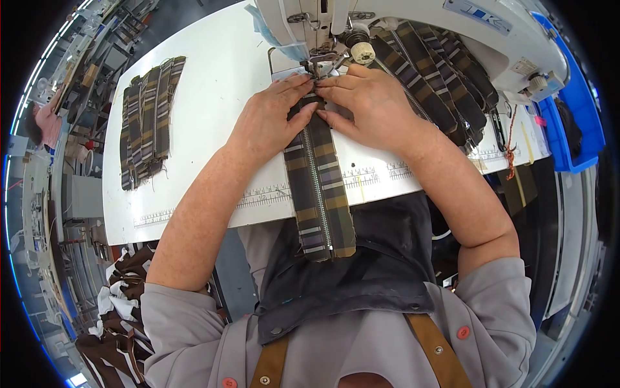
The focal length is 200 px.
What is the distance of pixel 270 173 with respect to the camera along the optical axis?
0.263 meters

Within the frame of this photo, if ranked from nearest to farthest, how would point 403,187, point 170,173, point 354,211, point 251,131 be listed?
point 251,131 < point 403,187 < point 170,173 < point 354,211

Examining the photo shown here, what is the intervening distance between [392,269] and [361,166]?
199 mm

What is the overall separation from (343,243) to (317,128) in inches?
6.06

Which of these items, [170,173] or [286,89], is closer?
[286,89]

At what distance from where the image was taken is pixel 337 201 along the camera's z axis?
0.249 m

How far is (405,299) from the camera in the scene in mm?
202

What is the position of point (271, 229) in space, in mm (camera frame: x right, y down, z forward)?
(-85, 73, 437)

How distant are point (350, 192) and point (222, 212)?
0.161 m

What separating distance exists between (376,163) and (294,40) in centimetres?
18.2

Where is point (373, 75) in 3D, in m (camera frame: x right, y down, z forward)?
(0.077, -0.147, 0.198)

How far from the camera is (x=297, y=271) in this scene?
36.3 centimetres

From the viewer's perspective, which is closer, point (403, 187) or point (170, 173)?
point (403, 187)

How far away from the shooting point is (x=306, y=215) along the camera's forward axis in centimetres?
25.4

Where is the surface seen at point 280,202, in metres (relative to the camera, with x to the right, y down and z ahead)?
(-0.038, 0.006, 0.259)

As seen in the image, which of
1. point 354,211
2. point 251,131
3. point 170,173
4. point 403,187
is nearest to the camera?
point 251,131

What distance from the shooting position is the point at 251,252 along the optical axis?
44.4cm

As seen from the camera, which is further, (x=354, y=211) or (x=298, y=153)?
(x=354, y=211)

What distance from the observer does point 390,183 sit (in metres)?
0.248

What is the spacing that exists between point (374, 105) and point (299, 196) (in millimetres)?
143

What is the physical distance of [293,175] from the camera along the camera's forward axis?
25.5 centimetres

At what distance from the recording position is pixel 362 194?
25.1 centimetres

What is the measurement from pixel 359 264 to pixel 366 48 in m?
0.323
